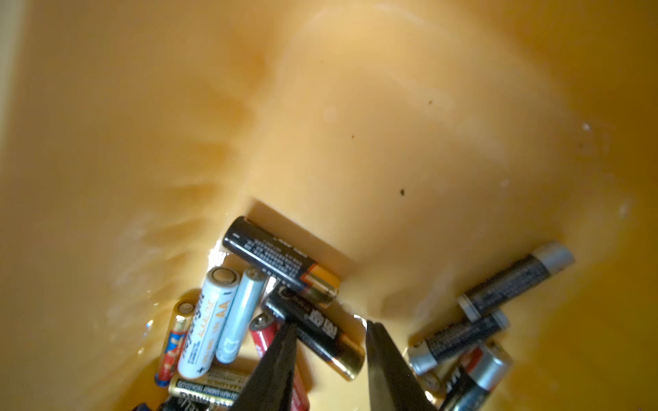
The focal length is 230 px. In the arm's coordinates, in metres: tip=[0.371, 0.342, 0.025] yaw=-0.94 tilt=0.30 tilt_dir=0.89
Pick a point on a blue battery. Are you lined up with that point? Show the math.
Blue battery: at (252, 283)
Going straight down, the gripper lands at: (330, 331)
Error right in the image ≈ -0.033 m
Error up in the image ≈ 0.019 m
Image right, in the arm's axes = (cos(yaw), sin(yaw)) = (cos(-0.94), sin(-0.94)) = (0.590, -0.808)
Image up, in the arm's axes = (-sin(yaw), cos(yaw)) = (0.808, 0.590)
Move = error right * image right + error up * image up = -0.033 * (0.590, -0.808) + 0.019 * (0.808, 0.590) = (-0.004, 0.038) m
New position = tip + move = (0.371, 0.342) + (-0.004, 0.038) = (0.367, 0.380) m
Length of the move = sqrt((-0.004)^2 + 0.038^2) = 0.038 m
Lined up (within 0.02 m)? 0.038 >= 0.02, so no
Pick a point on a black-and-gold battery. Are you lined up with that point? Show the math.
Black-and-gold battery: at (320, 334)
Going straight down, the gripper lands at: (330, 331)
Error right in the image ≈ -0.004 m
Error up in the image ≈ -0.001 m
Image right, in the arm's axes = (cos(yaw), sin(yaw)) = (cos(-0.94), sin(-0.94)) = (0.590, -0.808)
Image up, in the arm's axes = (-sin(yaw), cos(yaw)) = (0.808, 0.590)
Move = error right * image right + error up * image up = -0.004 * (0.590, -0.808) + (-0.001) * (0.808, 0.590) = (-0.003, 0.003) m
New position = tip + move = (0.371, 0.342) + (-0.003, 0.003) = (0.368, 0.345) m
Length of the move = sqrt((-0.003)^2 + 0.003^2) = 0.004 m
Lined up (within 0.02 m)? 0.004 < 0.02, so yes
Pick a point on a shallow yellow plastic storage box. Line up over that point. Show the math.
Shallow yellow plastic storage box: at (444, 132)
Going straight down, the gripper lands at: (330, 331)
Error right in the image ≈ 0.041 m
Error up in the image ≈ 0.077 m
Image right, in the arm's axes = (cos(yaw), sin(yaw)) = (cos(-0.94), sin(-0.94)) = (0.590, -0.808)
Image up, in the arm's axes = (-sin(yaw), cos(yaw)) = (0.808, 0.590)
Move = error right * image right + error up * image up = 0.041 * (0.590, -0.808) + 0.077 * (0.808, 0.590) = (0.086, 0.012) m
New position = tip + move = (0.371, 0.342) + (0.086, 0.012) = (0.457, 0.354) m
Length of the move = sqrt(0.086^2 + 0.012^2) = 0.087 m
Already lined up (within 0.02 m)? 0.087 >= 0.02, so no
